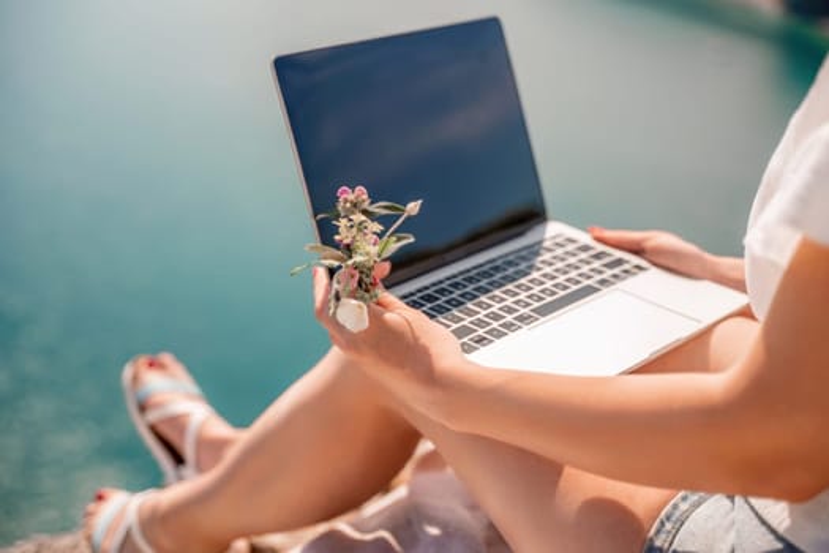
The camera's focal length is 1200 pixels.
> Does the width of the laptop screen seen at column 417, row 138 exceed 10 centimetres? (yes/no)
yes
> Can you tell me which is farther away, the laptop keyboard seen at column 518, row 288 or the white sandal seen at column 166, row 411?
the white sandal
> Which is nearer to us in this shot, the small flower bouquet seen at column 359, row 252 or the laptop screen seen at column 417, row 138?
the small flower bouquet
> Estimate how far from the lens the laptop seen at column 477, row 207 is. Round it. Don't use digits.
one hundred centimetres
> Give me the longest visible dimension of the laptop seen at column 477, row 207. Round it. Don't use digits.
thirty-seven centimetres
